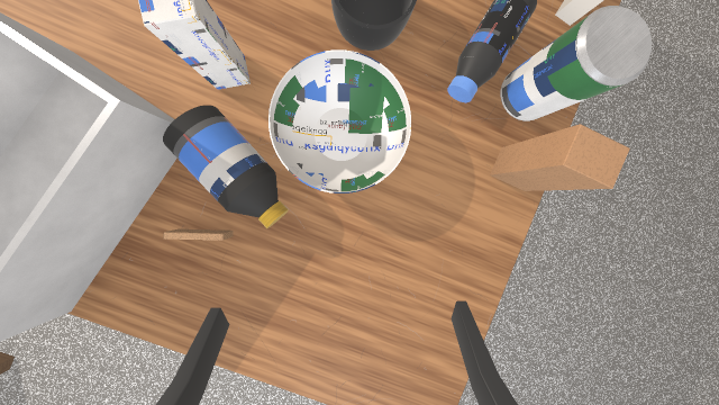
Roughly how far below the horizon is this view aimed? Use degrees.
86°
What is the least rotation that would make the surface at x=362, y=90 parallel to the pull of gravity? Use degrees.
47°
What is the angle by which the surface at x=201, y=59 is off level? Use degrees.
90°
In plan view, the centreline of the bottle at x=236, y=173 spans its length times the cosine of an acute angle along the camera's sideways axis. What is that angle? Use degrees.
48°
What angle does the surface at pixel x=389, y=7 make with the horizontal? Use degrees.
0°
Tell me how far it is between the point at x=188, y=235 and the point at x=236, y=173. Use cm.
10cm
